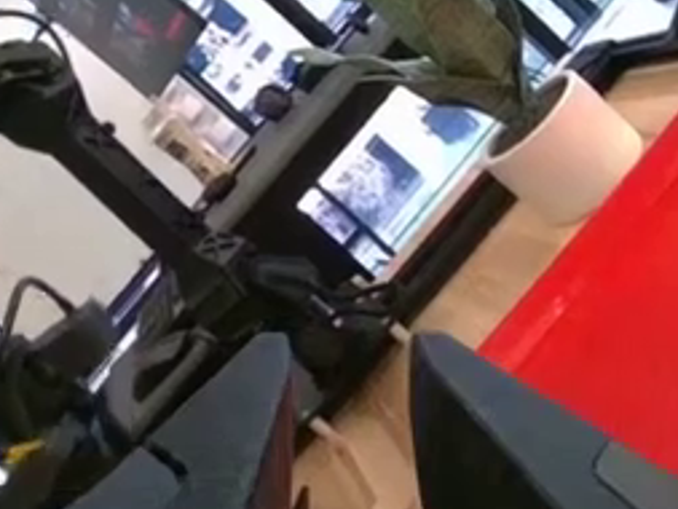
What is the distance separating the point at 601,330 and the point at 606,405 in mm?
68

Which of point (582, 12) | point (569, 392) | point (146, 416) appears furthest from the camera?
point (582, 12)

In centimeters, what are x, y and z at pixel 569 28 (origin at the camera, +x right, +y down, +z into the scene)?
(92.1, -91.4, 353.8)

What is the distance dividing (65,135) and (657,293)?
476 mm

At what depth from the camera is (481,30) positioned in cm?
62.6

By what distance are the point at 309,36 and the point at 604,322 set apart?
1.260 meters

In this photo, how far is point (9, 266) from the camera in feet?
10.330

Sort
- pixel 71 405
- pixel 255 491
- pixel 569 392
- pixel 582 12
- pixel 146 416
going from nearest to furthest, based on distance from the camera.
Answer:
pixel 255 491 < pixel 569 392 < pixel 71 405 < pixel 146 416 < pixel 582 12

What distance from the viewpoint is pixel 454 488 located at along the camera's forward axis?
0.090 m

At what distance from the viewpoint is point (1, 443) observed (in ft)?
1.806

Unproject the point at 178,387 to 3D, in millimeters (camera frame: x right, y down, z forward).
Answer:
(-211, 172, 1130)

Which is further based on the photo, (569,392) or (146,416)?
(146,416)

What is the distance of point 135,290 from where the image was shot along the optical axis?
3.232m

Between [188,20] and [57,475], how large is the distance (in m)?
0.799

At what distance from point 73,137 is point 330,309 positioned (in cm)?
26.8

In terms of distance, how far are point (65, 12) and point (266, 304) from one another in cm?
91.2

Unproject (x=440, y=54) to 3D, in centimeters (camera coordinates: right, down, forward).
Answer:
(7.3, -14.5, 63.3)

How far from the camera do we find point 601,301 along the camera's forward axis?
0.550 meters

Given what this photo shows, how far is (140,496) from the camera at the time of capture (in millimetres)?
64

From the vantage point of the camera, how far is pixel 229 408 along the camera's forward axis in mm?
81

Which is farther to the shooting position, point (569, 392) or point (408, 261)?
point (408, 261)

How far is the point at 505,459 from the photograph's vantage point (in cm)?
7.6
